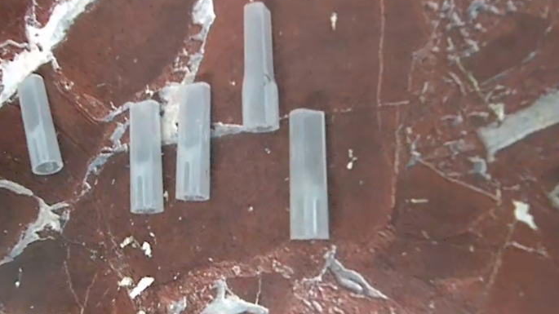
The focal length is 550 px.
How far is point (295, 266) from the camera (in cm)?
19.2
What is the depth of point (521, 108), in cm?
16.2
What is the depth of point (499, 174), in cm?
16.4
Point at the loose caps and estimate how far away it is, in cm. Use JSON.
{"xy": [144, 158], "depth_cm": 21.0}
